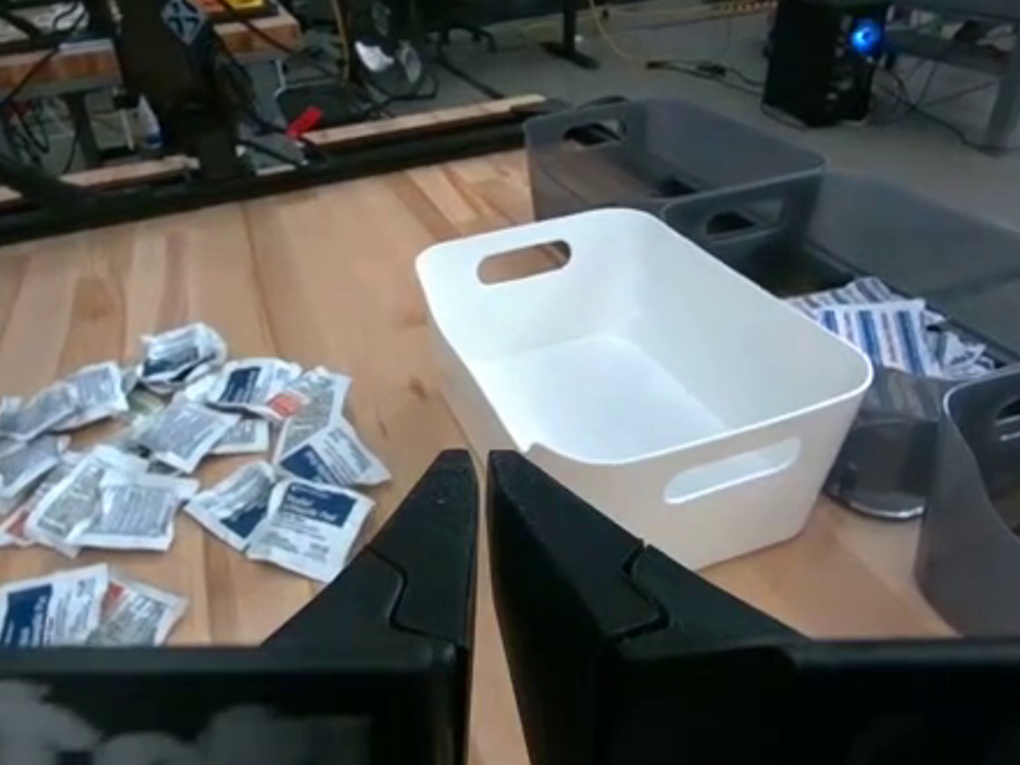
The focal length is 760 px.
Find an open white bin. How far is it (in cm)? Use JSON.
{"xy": [636, 379], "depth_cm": 42.1}
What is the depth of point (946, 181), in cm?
259.4
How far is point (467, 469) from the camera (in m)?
0.100
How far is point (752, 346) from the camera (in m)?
0.345
